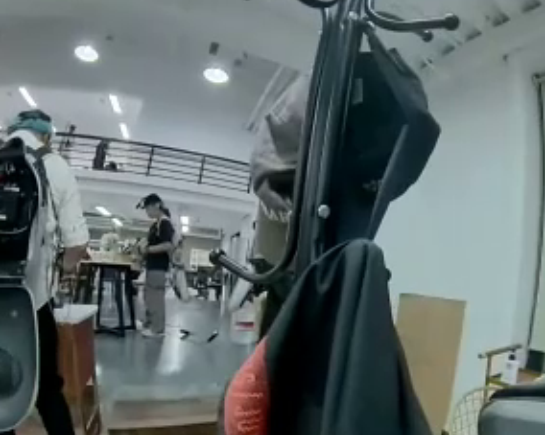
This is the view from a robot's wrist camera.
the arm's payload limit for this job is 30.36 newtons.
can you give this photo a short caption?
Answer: a black coat rack with bags and dark fabric hanging on it stands in a bright workspace with people in the background.
Can you measure the surface at (106, 301) to the surface at (275, 137)? I need it in meters. Return JSON.
Answer: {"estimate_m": 3.63}
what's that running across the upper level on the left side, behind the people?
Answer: it's a dark metal railing along a balcony.
Verify: the surface at (474, 365) has smaller depth from the camera than the surface at (457, 62). Return JSON.
Answer: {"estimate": true}
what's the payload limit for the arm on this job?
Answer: the payload limit is 30.36 newtons.
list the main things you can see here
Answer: coat rack, hanging bags, dark cloth, people, table, railing, ceiling lights
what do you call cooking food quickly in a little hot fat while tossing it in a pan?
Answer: sautéing
Give an estimate of the distance between the surface at (457, 62) and the coat rack at (336, 48). I need it in meters. Return JSON.
Answer: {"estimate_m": 2.22}
Which is nearer to the camera, would you say: the coat rack at (336, 48) or the surface at (106, 301)? Return JSON.
Answer: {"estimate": "coat rack at (336, 48)"}
